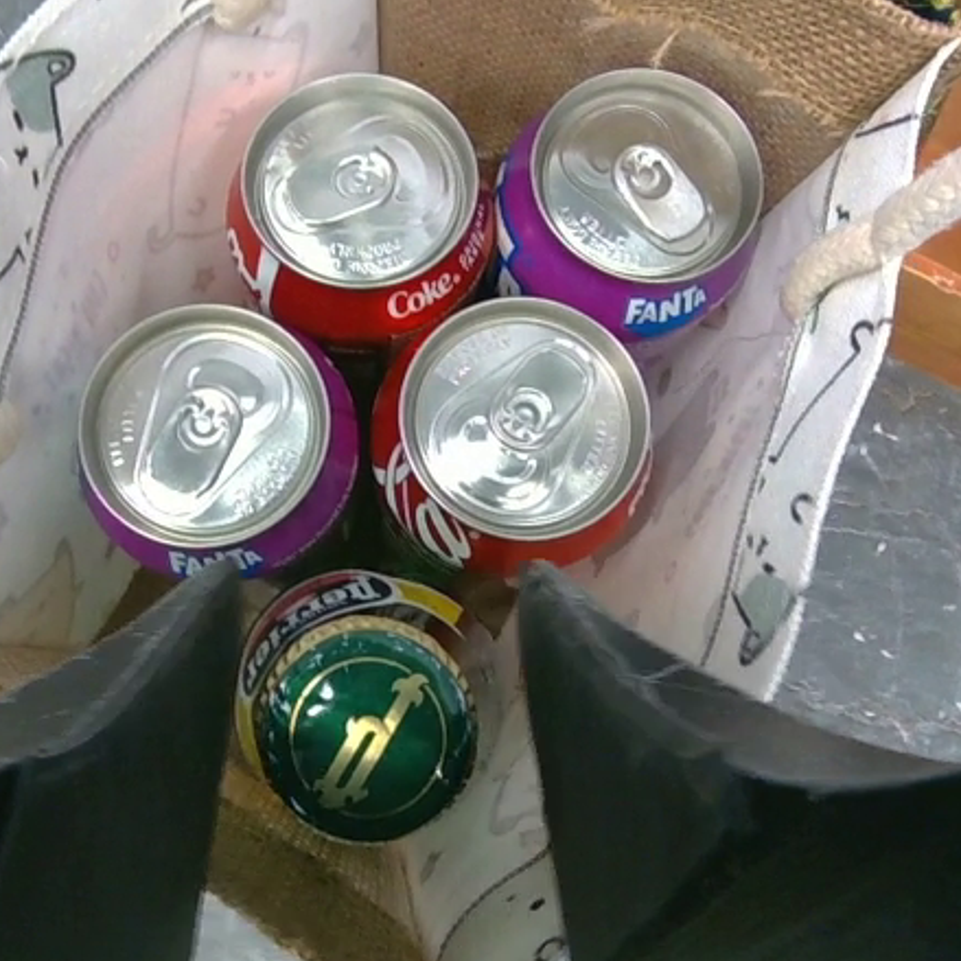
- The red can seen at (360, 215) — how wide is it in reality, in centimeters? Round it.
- Roughly 6 centimeters.
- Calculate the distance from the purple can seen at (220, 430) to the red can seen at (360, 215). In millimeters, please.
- Roughly 58 millimeters.
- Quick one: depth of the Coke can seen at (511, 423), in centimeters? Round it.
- Roughly 18 centimeters.
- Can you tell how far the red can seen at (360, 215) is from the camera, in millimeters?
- Roughly 192 millimeters.
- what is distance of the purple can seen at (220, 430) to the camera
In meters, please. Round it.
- Roughly 0.18 meters.
